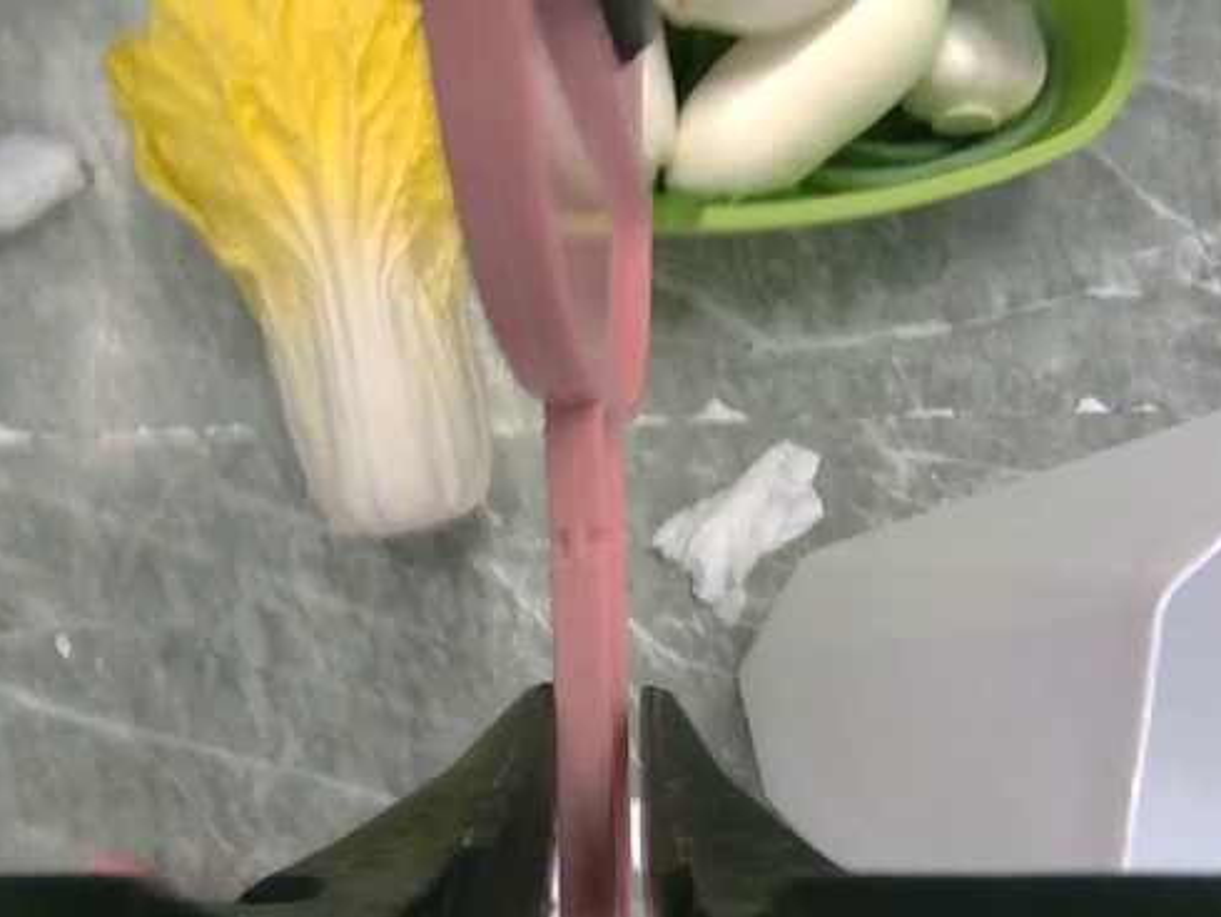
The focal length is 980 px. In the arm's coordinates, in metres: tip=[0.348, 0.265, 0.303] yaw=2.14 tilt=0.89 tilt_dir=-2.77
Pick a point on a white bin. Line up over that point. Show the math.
White bin: at (1062, 698)
Where the gripper would land: (596, 714)
Error right in the picture ≈ 0.099 m
Error up in the picture ≈ -0.004 m
Picture right, in the arm's axes = (cos(yaw), sin(yaw)) = (cos(2.14), sin(2.14)) = (-0.539, 0.842)
Picture up, in the arm's axes = (-sin(yaw), cos(yaw)) = (-0.842, -0.539)
Move = error right · picture right + error up · picture up = 0.099 · (-0.539, 0.842) + (-0.004) · (-0.842, -0.539) = (-0.050, 0.086) m
Target = tip + move = (0.348, 0.265) + (-0.050, 0.086) = (0.298, 0.351) m
Length of the move = √((-0.050)² + 0.086²) = 0.099 m
Lined up before the move (within 0.02 m)? 0.099 ≥ 0.02, so no
